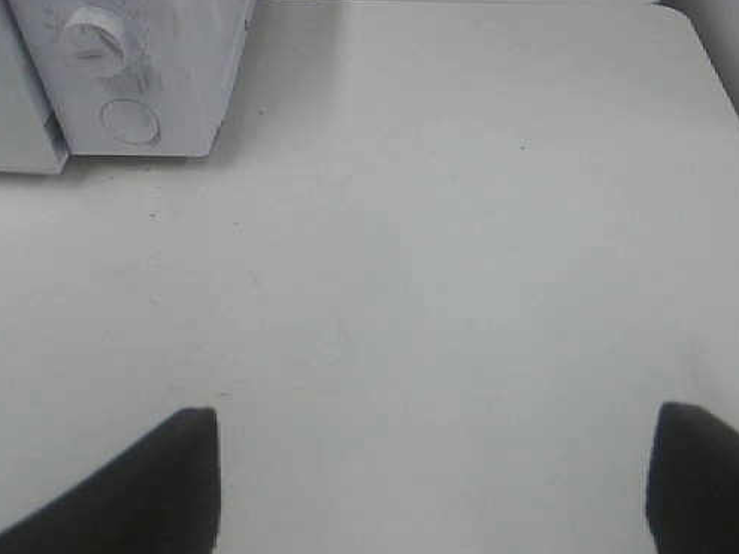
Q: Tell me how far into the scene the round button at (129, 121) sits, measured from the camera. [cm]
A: I'd say 48.8 centimetres.
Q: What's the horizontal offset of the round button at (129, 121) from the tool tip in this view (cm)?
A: From here, 19.1 centimetres left.
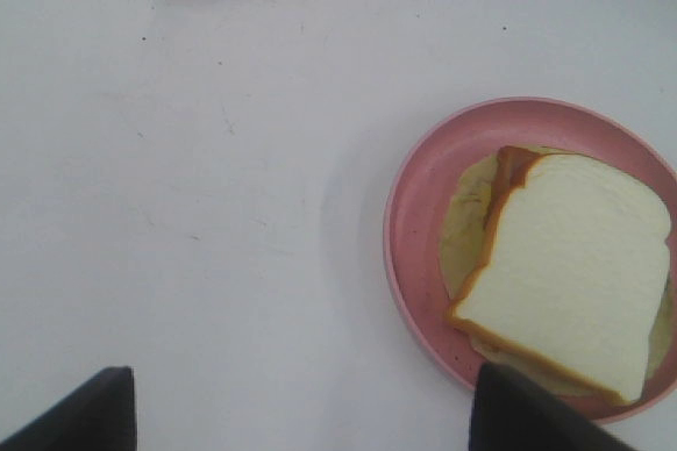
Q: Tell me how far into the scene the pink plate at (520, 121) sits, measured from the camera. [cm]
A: I'd say 39.3 centimetres.
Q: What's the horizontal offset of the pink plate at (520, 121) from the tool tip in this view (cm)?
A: From here, 15.1 centimetres right.
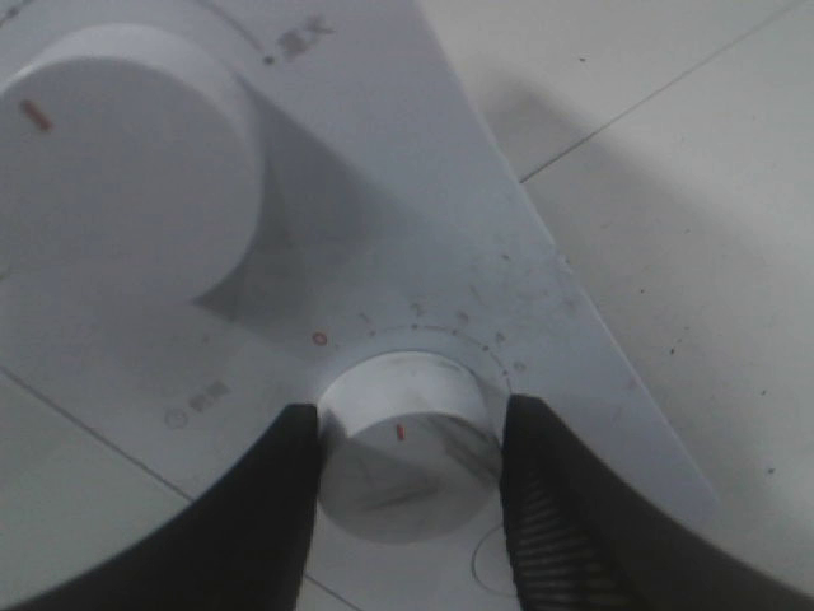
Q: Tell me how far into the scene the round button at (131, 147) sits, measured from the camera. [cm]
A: I'd say 8.3 centimetres.
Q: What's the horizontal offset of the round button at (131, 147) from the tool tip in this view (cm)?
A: From here, 3.6 centimetres left.
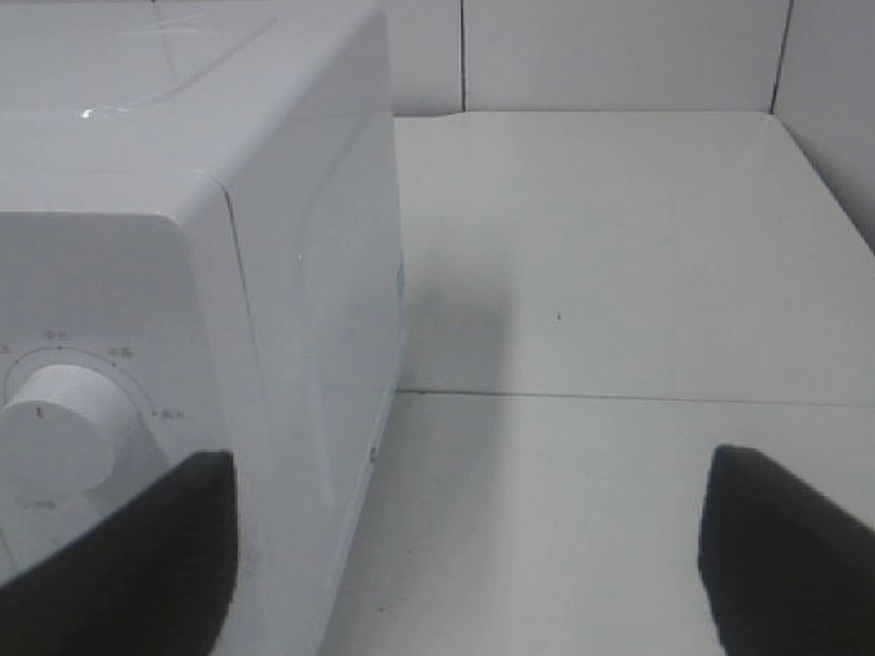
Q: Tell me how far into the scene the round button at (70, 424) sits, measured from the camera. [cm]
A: I'd say 24.1 centimetres.
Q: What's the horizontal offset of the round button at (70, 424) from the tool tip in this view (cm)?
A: From here, 11.6 centimetres left.
